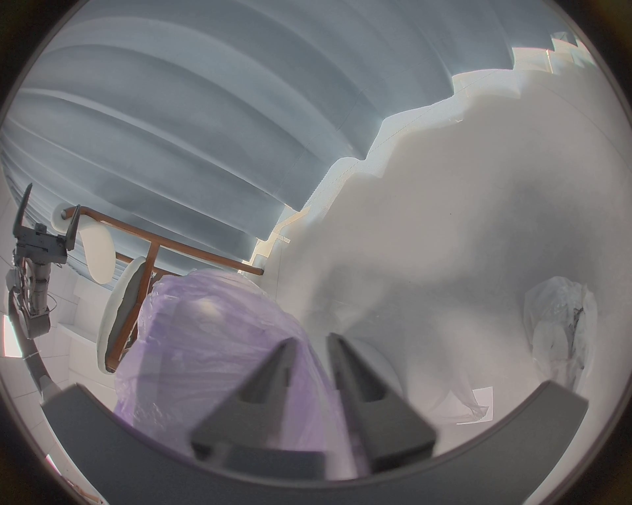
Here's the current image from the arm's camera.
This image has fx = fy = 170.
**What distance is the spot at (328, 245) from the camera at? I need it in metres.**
0.379

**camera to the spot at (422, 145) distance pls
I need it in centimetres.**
25.7

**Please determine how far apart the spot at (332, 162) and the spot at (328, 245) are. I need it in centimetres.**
23.1

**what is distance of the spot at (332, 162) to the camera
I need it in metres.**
0.427

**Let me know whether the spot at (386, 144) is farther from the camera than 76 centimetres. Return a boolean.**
False

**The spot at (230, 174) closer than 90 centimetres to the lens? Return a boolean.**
True

